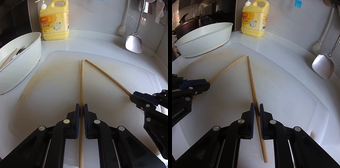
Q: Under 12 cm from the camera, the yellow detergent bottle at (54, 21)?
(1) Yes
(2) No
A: (2)
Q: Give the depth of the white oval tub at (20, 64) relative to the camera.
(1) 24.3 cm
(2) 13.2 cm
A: (2)
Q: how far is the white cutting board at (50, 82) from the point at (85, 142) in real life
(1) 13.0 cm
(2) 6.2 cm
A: (1)
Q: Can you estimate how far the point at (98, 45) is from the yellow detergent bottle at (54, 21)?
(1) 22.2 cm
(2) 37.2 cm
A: (1)
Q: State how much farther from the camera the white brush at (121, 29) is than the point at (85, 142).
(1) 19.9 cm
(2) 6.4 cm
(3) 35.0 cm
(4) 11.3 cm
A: (1)
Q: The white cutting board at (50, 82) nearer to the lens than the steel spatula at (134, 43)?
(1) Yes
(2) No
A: (1)
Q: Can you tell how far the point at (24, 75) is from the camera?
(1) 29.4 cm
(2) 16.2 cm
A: (2)
